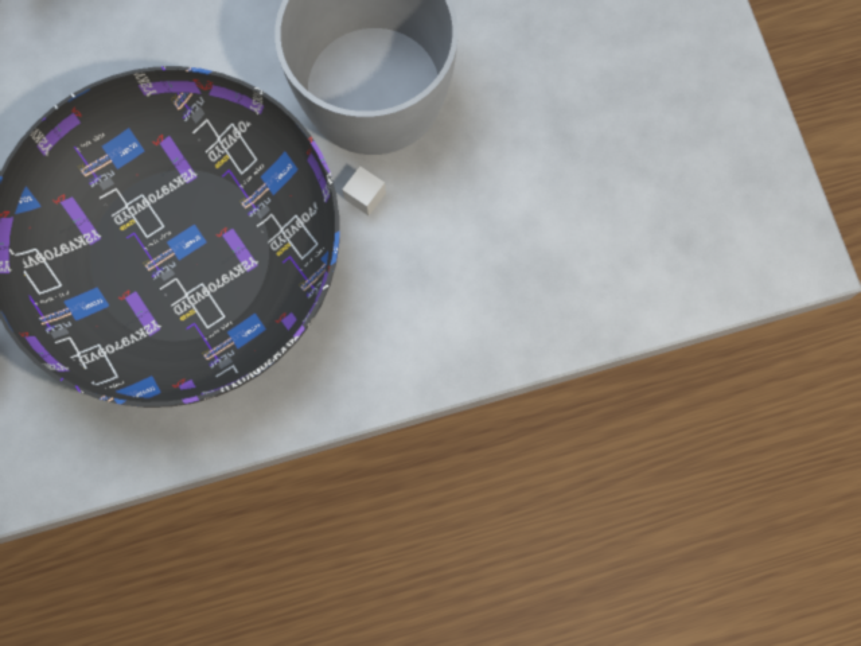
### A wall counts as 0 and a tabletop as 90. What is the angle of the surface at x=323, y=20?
8 deg

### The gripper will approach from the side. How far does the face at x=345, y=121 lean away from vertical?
2 deg

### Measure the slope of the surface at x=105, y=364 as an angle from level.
36 deg

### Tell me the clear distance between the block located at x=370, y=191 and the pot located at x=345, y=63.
1.4 cm

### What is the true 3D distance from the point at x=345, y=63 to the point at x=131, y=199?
18.9 cm

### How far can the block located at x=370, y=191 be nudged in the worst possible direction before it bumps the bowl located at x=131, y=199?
2.1 cm

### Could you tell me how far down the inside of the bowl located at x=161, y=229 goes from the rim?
5.5 cm

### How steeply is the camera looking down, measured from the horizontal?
77 deg

